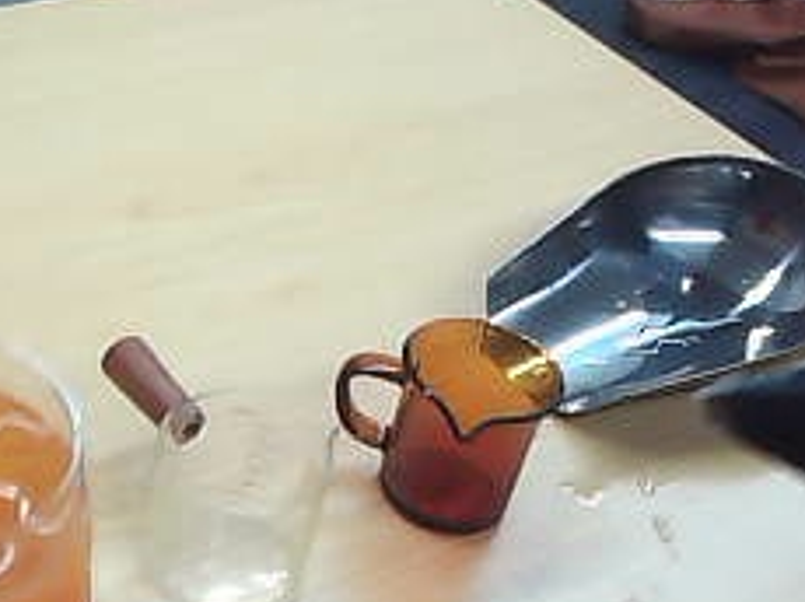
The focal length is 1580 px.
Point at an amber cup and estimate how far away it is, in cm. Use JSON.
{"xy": [477, 386], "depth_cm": 56.3}
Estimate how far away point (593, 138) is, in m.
0.835
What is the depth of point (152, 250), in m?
0.701
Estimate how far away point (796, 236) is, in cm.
69.9
